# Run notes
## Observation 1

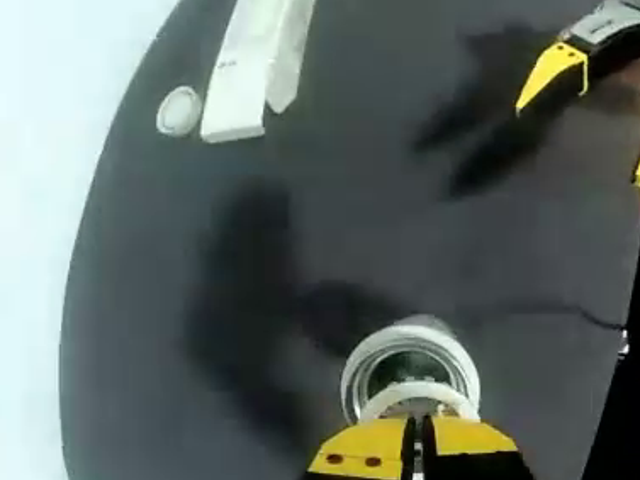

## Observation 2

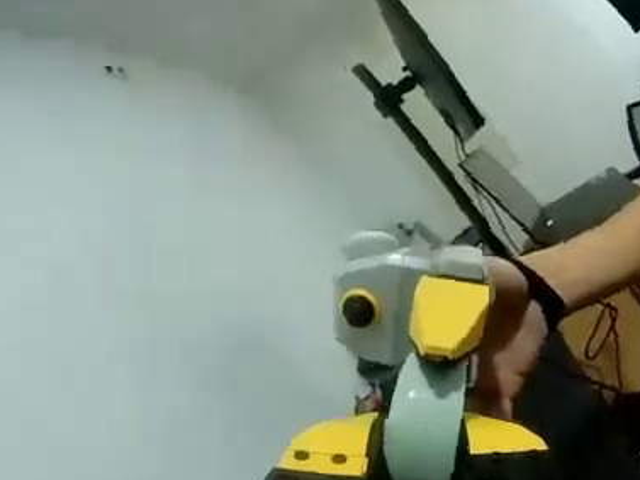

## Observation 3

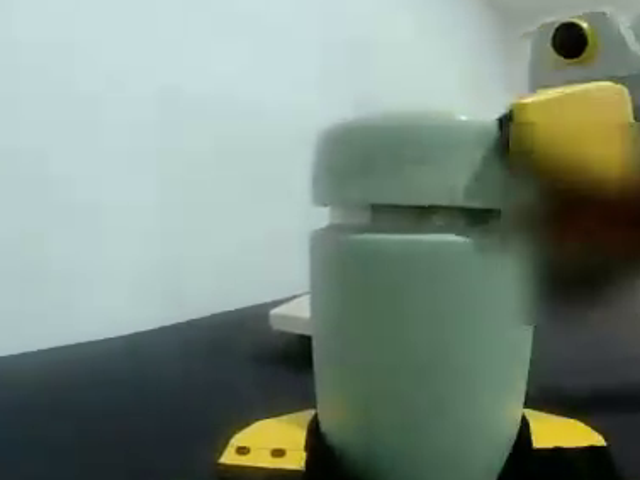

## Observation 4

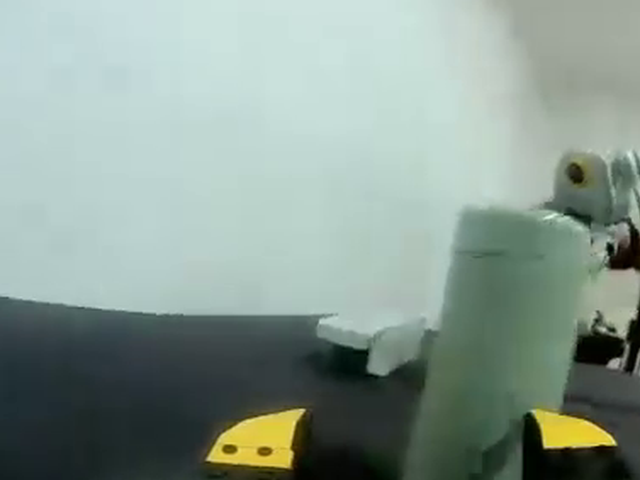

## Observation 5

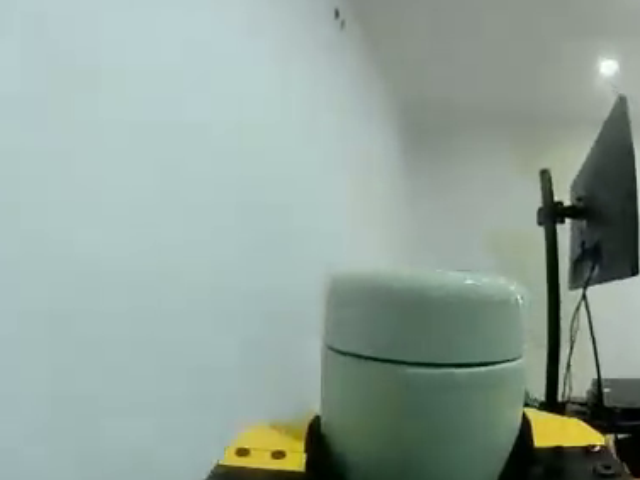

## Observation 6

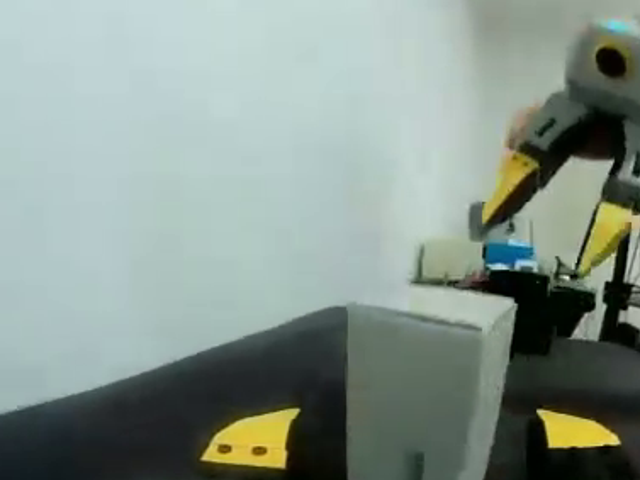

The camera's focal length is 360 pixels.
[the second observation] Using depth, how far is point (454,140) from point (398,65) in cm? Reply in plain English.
Around 63.8 cm, point to point.

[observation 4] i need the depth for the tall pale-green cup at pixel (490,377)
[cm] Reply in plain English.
11.3 cm from the camera.

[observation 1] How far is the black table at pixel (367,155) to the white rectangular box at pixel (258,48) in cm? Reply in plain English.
Close to 15.5 cm.

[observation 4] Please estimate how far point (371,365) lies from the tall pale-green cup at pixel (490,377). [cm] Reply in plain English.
~28.8 cm

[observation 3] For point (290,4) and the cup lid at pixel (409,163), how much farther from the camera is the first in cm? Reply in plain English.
Just about 64.9 cm.

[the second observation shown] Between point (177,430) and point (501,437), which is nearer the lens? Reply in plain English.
Point (501,437) sits closer.

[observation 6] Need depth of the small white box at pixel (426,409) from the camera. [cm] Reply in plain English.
Depth: 14.3 cm.

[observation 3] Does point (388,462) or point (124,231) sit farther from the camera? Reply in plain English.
That would be point (124,231).

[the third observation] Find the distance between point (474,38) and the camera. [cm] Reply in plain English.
Roughly 157.7 cm from the viewpoint.

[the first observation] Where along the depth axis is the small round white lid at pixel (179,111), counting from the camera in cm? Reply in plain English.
Estimated at 40.4 cm.

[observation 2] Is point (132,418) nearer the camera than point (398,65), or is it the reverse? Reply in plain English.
Closer: point (132,418)

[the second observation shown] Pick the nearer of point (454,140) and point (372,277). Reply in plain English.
That would be point (372,277).

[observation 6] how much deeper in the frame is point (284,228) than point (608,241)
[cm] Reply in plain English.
55.6 cm, approximately.

